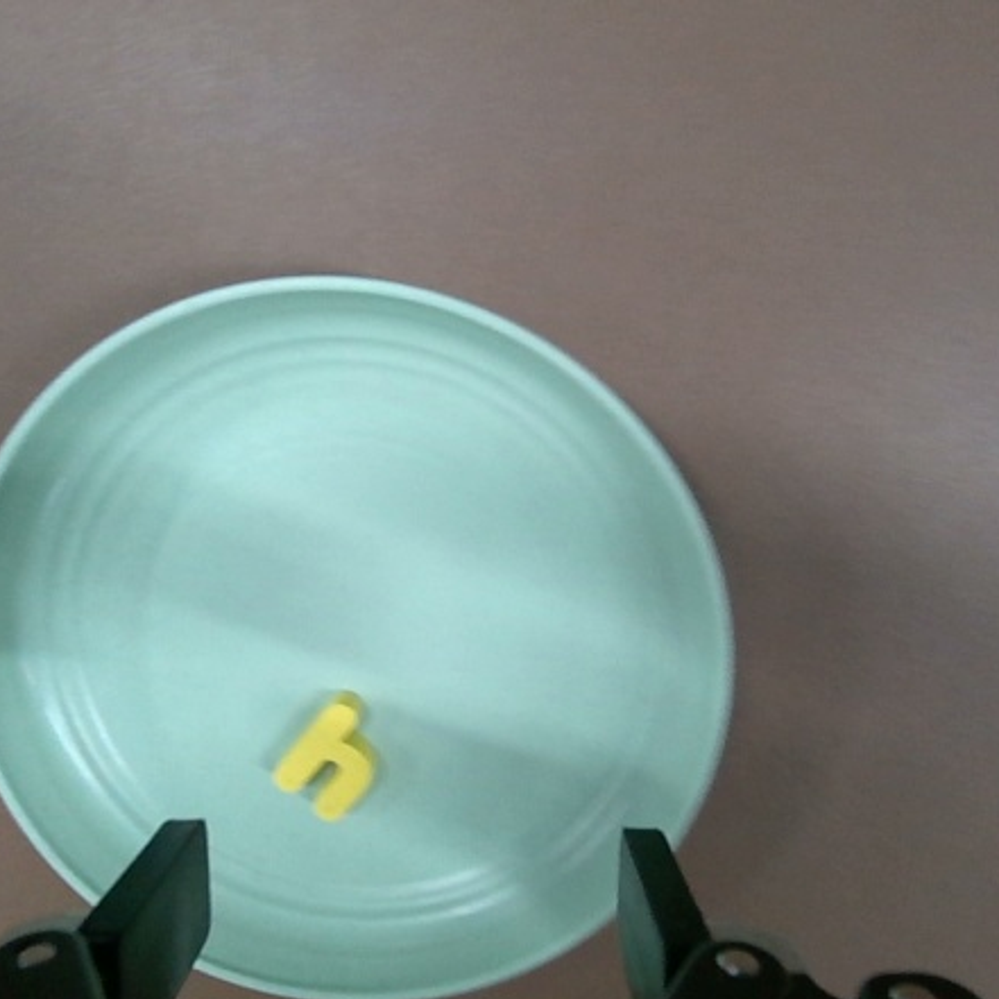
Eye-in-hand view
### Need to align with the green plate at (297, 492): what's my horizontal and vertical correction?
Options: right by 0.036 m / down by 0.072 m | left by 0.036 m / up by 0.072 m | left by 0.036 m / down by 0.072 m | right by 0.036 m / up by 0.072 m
left by 0.036 m / up by 0.072 m

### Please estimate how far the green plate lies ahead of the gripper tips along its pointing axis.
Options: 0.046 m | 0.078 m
0.078 m

